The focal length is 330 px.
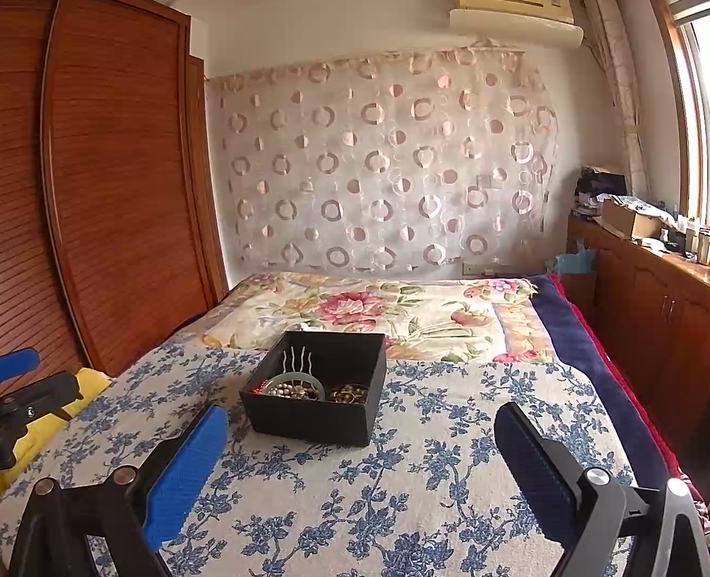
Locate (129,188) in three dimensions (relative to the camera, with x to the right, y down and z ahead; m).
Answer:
(-0.791, -0.368, 0.931)

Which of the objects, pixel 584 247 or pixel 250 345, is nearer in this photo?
pixel 250 345

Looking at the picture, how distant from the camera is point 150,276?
1.065m

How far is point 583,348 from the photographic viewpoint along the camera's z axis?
0.843 meters

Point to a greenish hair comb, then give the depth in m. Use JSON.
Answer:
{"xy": [299, 377], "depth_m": 0.361}

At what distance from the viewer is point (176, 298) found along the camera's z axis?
1.210 meters

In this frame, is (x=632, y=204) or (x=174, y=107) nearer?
(x=174, y=107)

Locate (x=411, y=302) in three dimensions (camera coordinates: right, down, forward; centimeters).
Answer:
(22.3, 5.6, 128.5)

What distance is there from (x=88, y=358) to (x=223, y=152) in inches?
72.10

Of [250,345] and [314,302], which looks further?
[314,302]

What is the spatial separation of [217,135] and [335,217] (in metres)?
1.098

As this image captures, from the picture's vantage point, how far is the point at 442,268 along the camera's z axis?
2.163 meters

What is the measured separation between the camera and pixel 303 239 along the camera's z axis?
2.269m

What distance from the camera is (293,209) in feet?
7.244

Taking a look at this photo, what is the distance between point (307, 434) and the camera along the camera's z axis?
0.298 m

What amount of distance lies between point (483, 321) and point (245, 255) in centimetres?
185.4

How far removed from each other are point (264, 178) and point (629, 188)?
238.6cm

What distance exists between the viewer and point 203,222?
4.547 ft
